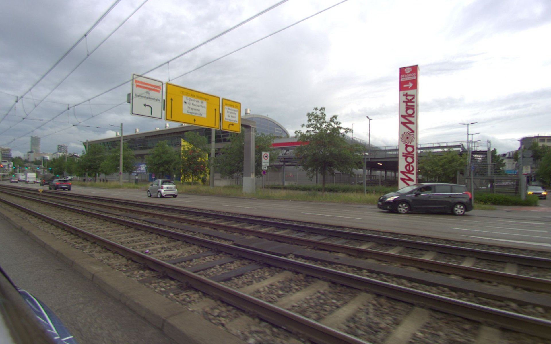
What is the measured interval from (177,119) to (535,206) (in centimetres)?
2639

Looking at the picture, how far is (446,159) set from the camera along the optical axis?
962 inches

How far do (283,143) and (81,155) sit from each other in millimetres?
49628

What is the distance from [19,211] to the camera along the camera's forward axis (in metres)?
13.3

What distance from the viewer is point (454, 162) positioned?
982 inches

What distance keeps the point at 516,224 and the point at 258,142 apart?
78.0 ft

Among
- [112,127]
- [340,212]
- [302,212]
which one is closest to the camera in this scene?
[302,212]

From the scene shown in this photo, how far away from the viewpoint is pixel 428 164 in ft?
84.8

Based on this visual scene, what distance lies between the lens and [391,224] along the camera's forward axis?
9.96 meters

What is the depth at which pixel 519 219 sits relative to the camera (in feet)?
42.7

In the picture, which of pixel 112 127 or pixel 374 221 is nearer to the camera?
pixel 374 221

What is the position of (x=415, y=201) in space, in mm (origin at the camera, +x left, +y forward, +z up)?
(-7321, 14560, -1526)

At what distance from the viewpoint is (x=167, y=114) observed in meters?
21.0

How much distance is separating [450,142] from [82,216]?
107ft

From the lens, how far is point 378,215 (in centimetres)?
1358

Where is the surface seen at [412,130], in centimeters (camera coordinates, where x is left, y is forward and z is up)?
(-1012, 2056, 287)

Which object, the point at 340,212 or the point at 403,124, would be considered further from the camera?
the point at 403,124

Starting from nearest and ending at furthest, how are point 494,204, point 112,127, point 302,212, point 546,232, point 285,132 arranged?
point 546,232, point 302,212, point 494,204, point 112,127, point 285,132

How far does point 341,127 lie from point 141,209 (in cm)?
1694

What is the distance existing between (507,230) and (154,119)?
20.1 m

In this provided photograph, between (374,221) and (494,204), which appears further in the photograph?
(494,204)

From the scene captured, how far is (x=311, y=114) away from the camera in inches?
1034

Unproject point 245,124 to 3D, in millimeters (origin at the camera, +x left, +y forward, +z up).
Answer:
(2452, 26942, 4266)
